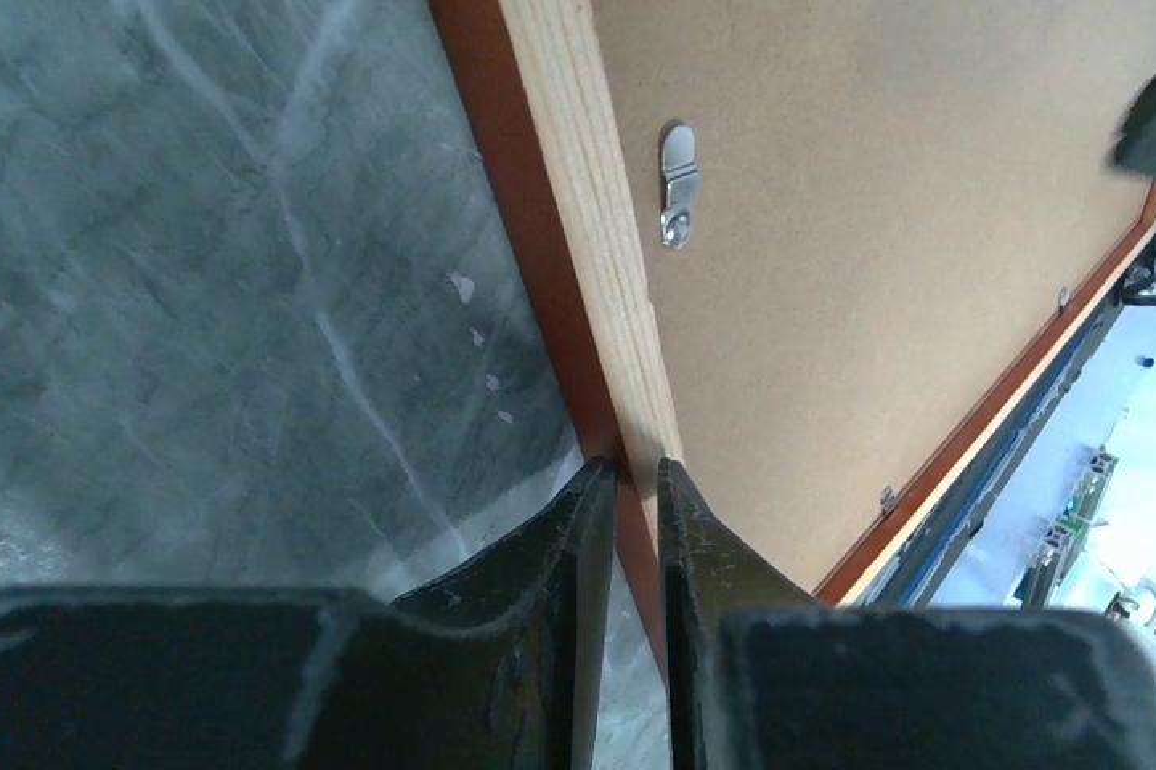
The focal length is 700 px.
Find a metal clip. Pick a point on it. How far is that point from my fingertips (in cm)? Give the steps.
Where the fingertips would meet: pixel (634, 471), depth ≈ 14.9 cm
Metal clip: pixel (676, 145), depth ≈ 13.2 cm
Forward = object depth − fingertip depth = 13.2 − 14.9 = -1.7 cm
Right of the fingertips ≈ 0.9 cm
Down from the fingertips ≈ -6.4 cm
Total distance = √(forward² + right² + down²) = √((-1.7)² + 0.9² + (-6.4)²) = 6.7 cm
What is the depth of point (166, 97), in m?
0.080
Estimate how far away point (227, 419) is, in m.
0.100
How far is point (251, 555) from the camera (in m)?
0.111
